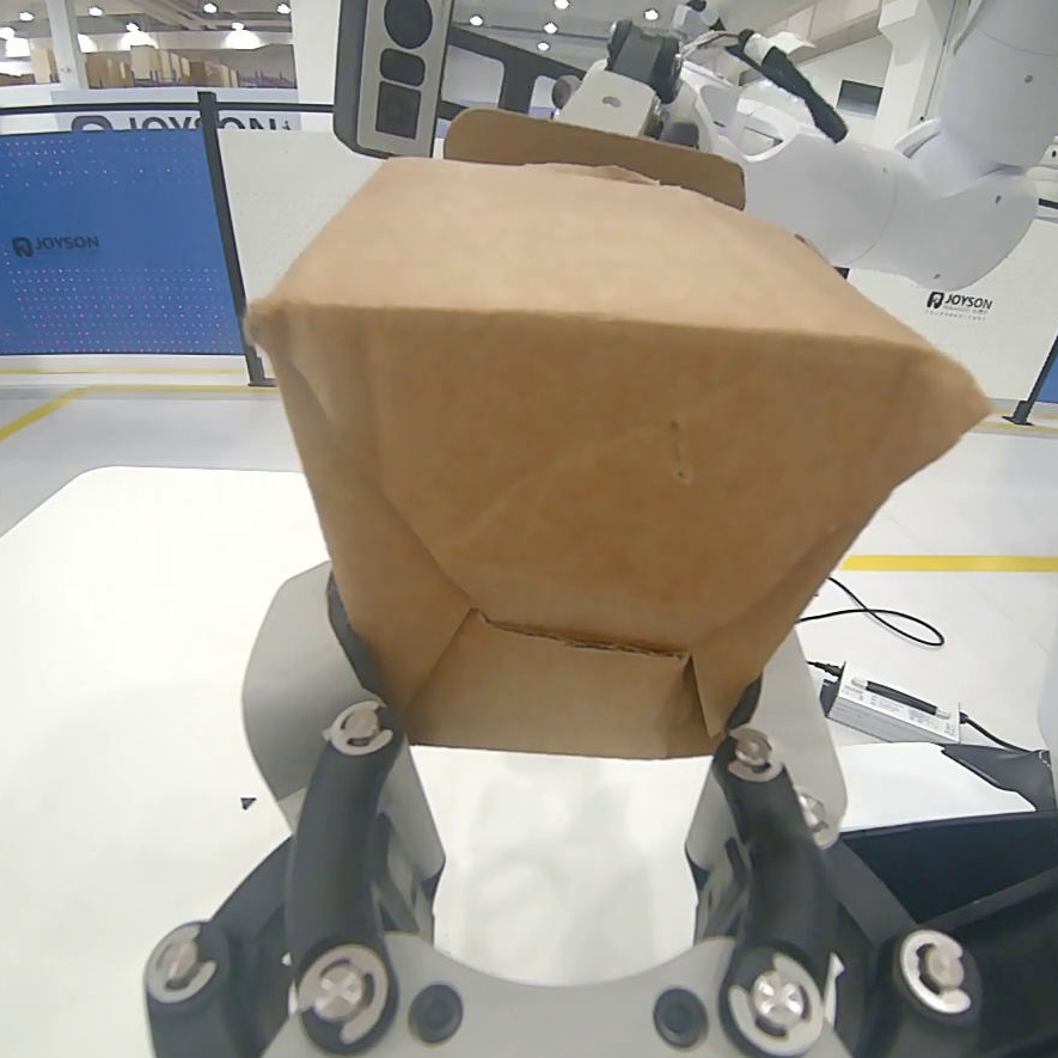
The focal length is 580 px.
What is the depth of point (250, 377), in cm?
279.1
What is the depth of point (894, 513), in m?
2.124
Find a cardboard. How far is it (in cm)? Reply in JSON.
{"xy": [597, 429], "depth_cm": 6.4}
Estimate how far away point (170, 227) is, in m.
2.388
